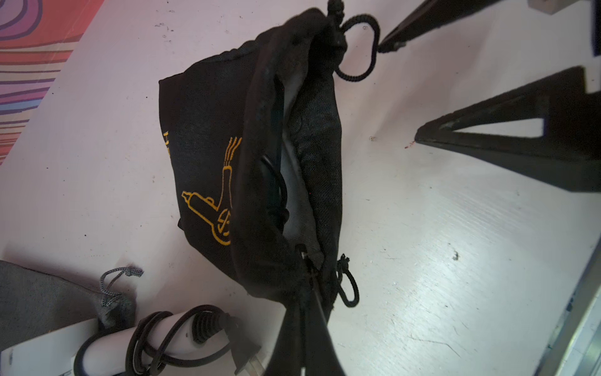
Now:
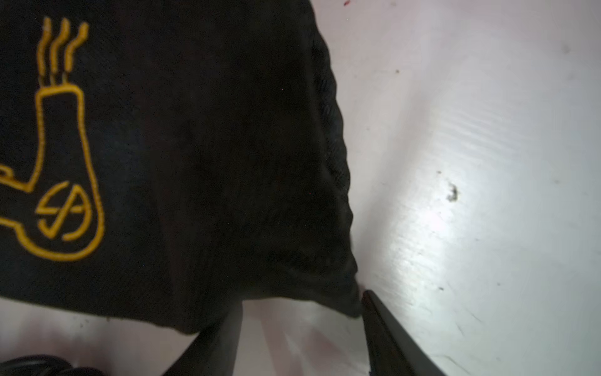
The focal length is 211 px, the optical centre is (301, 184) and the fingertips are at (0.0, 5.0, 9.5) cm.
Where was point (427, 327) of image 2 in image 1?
[437, 326]
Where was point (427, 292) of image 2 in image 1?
[438, 307]
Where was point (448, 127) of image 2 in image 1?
[455, 221]
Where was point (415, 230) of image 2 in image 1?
[434, 272]
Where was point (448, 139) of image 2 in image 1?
[455, 227]
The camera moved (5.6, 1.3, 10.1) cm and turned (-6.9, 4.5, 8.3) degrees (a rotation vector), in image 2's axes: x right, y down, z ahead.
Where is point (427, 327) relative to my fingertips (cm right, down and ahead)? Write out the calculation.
Same point in image 1: (437, 326)
Lens distortion: small, but non-square pixels can throw off triangulation
Depth: about 9.3 cm
Right of the camera: about 5.6 cm
Down from the camera: about 5.9 cm
From the fingertips = (right, down, depth) - fingertips = (5.6, 5.9, 9.3) - (0.0, 5.0, 9.5) = (5.6, 0.9, -0.2) cm
Is that point where the fingertips would close? no
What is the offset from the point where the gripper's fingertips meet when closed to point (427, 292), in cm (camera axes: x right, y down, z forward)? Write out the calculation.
Same point in image 1: (438, 307)
Lens distortion: small, but non-square pixels can throw off triangulation
Depth: about 9.4 cm
Right of the camera: about 5.6 cm
Down from the camera: about 4.5 cm
From the fingertips = (right, down, depth) - fingertips = (5.6, 4.5, 9.4) - (0.0, 5.0, 9.5) = (5.6, -0.5, -0.1) cm
Is that point where the fingertips would close? no
